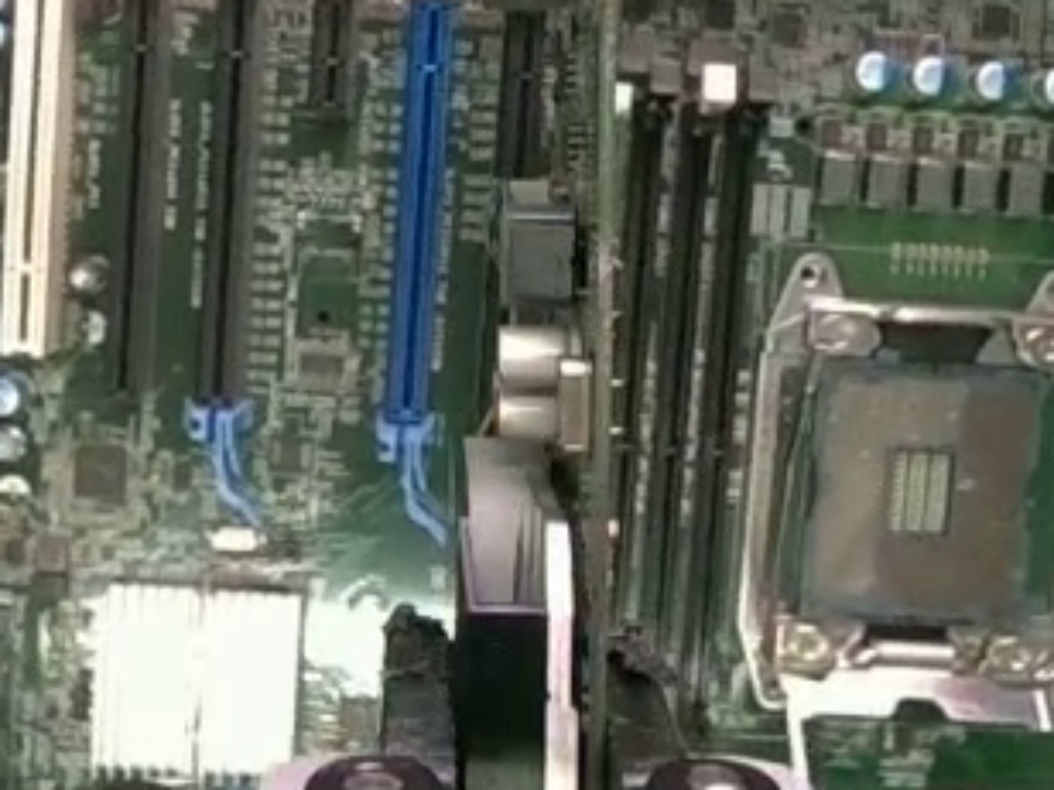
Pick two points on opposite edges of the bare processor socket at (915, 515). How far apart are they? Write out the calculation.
Real size ≈ 8.2 cm
Edge pixels: (905, 668), (929, 303)
Size in pixels = √((929 - 905)² + (668 - 303)²) = 366 px
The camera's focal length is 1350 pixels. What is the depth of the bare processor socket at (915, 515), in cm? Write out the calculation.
Depth = focal length × real size / size in pixels = 1350 × 8.2 / 366 = 30.2 cm
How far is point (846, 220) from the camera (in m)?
0.297
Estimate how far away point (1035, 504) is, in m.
0.301
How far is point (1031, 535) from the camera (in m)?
0.302
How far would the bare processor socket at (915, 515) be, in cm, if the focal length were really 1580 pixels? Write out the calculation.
Depth = focal length × real size / size in pixels = 1580 × 8.2 / 366 = 35.4 cm
